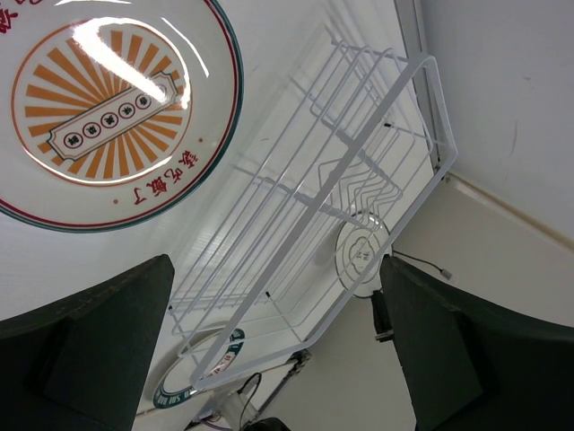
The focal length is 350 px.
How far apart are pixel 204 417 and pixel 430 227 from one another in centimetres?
86.0

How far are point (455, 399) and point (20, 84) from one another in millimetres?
261

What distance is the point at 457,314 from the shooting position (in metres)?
0.082

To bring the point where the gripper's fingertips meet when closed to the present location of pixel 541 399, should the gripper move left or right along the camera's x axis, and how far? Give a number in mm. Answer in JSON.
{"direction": "right", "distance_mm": 49}

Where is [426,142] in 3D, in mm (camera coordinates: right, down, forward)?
(295, -160, 760)

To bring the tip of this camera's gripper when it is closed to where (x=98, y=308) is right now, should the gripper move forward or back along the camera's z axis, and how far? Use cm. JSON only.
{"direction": "back", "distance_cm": 5.8}

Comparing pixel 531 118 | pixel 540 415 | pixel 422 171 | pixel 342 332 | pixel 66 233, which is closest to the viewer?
pixel 540 415

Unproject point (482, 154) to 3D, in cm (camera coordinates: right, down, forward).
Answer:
(46.8, -14.9, 85.2)

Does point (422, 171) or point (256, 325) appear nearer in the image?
point (256, 325)

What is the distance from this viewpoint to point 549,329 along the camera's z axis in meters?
0.066

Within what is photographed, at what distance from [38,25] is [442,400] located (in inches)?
10.15

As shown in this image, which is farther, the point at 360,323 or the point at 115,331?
the point at 360,323

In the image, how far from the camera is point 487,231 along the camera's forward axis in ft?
3.539

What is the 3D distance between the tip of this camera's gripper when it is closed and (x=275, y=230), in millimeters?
367

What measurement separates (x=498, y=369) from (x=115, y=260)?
1.141 feet

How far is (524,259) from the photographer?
1.020 metres

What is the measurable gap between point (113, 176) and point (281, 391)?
113.4 centimetres

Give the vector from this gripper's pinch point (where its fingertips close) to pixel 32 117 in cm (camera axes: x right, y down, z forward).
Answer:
(-15.5, -8.0, 6.9)

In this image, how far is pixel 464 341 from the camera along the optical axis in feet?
0.254

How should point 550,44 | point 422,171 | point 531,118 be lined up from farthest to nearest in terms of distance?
point 422,171, point 531,118, point 550,44

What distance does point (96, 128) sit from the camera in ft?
0.820

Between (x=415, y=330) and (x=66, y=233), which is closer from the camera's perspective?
(x=415, y=330)

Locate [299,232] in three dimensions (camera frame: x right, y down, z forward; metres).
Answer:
(0.008, 0.015, 0.328)

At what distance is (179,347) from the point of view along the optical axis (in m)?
0.533

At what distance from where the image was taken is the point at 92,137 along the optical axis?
25.1 centimetres

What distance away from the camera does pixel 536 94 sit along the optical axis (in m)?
0.525

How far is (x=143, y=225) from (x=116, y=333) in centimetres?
25.8
